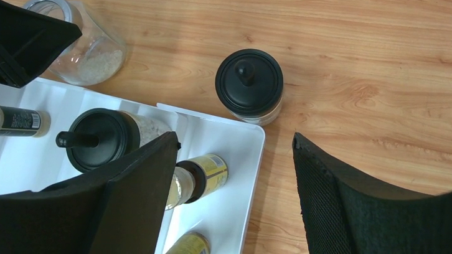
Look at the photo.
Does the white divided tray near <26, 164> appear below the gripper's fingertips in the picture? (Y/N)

Y

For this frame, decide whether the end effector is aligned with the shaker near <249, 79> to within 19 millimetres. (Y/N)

N

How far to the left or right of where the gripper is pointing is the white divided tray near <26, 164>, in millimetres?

297 millimetres left

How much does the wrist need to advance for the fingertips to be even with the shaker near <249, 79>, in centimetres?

~7.6 centimetres

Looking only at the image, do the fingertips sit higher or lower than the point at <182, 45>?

lower

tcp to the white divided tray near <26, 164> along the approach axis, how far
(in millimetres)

~92 millimetres

